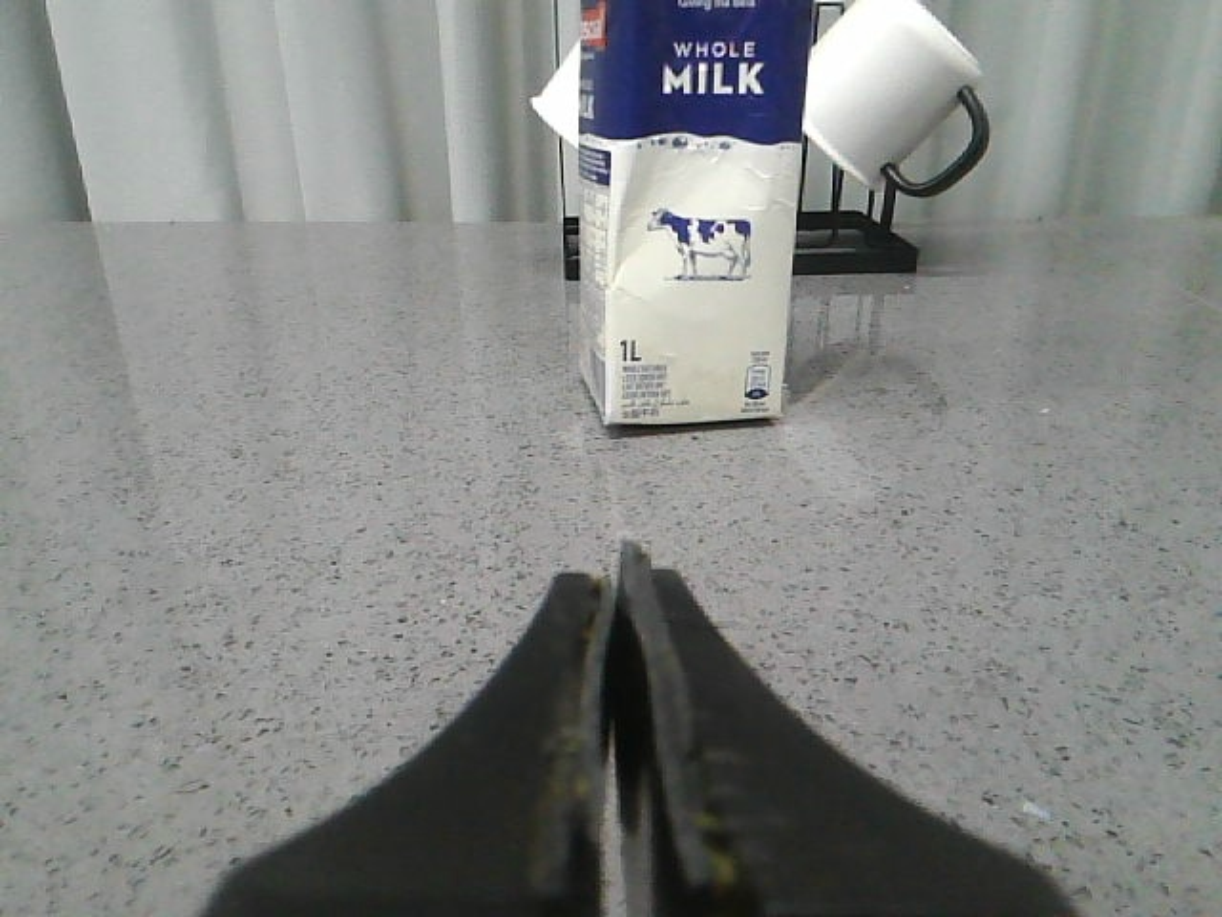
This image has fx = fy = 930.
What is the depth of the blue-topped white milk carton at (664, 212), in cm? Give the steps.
Actual size ≈ 8.0 cm
Edge pixels: (581, 212), (795, 212)
Size in pixels = 795 - 581 = 214 px
Distance from the camera = focal length × actual size / size in pixels = 930 × 8.0 / 214 = 34.8 cm
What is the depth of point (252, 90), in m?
0.716
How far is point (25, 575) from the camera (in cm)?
28.3
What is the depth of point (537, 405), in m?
0.399
